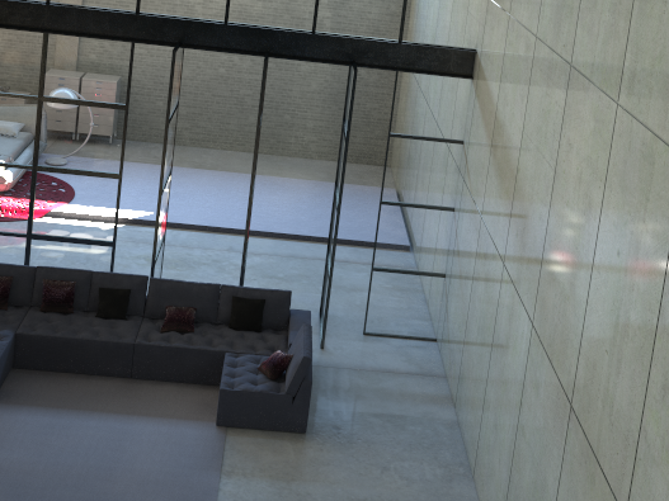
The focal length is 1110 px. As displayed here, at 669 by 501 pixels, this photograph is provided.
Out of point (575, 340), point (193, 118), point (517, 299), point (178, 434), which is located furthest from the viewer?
point (193, 118)

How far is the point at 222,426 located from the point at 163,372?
1141mm

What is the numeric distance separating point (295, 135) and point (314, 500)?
11678 mm

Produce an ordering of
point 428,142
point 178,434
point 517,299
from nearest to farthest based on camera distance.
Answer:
point 517,299, point 178,434, point 428,142

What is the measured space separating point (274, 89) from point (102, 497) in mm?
12040

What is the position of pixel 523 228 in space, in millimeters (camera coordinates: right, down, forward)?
(1746, -199, 10439)

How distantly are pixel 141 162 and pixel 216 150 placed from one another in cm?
185

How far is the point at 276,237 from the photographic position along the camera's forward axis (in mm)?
17834

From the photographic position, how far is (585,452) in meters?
8.14

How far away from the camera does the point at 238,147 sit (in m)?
22.1

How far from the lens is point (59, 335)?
1292cm

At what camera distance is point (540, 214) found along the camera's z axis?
32.3ft

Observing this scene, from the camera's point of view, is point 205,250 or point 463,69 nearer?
point 463,69

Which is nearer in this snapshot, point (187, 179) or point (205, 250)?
point (205, 250)

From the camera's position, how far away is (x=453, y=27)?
44.4ft

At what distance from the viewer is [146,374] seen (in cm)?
1308

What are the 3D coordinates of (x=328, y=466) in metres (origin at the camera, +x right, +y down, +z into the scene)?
(-0.06, 2.10, 11.90)

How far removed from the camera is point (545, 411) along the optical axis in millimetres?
9299

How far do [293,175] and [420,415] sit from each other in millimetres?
8768

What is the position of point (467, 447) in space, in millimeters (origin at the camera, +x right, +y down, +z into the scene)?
(1405, 2006, 12369)

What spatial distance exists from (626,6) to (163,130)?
1528 cm

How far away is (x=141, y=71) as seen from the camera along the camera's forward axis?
70.6 feet
